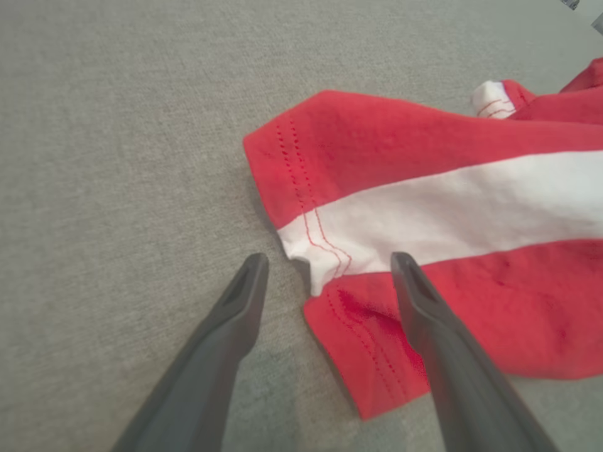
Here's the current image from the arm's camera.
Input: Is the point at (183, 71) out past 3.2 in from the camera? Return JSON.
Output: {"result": true}
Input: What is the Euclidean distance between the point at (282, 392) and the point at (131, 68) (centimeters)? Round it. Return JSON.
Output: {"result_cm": 16}
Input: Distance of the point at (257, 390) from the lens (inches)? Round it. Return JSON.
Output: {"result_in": 4}
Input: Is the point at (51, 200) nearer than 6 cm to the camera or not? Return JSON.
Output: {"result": false}
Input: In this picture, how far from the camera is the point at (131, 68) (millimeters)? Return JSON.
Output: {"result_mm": 152}
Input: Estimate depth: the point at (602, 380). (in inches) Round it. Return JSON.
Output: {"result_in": 6}
